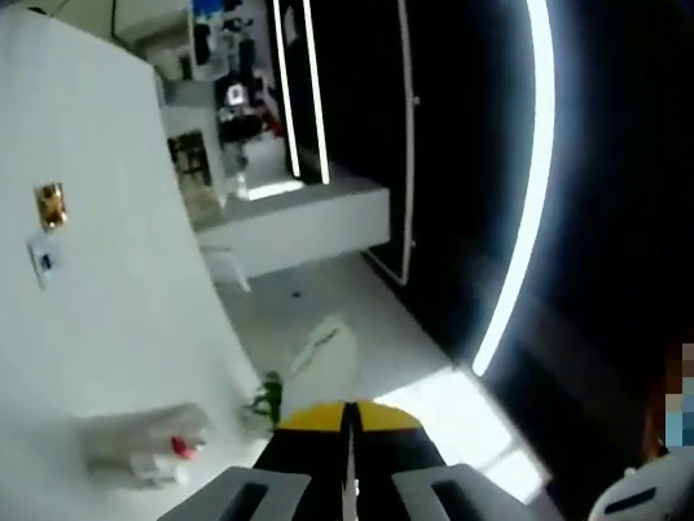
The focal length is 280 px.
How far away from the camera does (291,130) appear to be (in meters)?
4.940

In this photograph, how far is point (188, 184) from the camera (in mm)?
2881

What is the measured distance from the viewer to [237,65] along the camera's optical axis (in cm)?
384.2

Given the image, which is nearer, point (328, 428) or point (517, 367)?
point (328, 428)

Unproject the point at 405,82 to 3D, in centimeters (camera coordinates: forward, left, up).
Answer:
(232.0, -60.1, 180.1)

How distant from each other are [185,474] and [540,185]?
1.979 metres

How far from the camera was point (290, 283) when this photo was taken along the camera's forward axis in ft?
12.909

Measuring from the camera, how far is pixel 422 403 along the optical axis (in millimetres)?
2415

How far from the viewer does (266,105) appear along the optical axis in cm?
437.0

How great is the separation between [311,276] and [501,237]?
2674 millimetres

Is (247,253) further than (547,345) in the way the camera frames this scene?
Yes

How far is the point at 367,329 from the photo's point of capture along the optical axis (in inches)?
127.62

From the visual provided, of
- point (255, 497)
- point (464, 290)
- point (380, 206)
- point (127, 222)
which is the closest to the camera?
point (255, 497)

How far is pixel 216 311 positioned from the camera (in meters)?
1.137

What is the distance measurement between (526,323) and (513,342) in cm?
28.3

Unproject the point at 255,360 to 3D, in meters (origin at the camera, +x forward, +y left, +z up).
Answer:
(2.894, 1.047, -1.144)

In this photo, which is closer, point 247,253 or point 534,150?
point 534,150

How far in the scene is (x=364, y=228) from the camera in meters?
3.371

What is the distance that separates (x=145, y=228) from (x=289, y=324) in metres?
2.909

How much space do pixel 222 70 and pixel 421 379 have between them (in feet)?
13.655

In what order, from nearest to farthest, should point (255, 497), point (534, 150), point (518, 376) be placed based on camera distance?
point (255, 497), point (534, 150), point (518, 376)

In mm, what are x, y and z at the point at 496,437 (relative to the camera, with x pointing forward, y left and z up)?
(1962, -1467, -1670)

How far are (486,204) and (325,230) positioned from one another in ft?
5.859
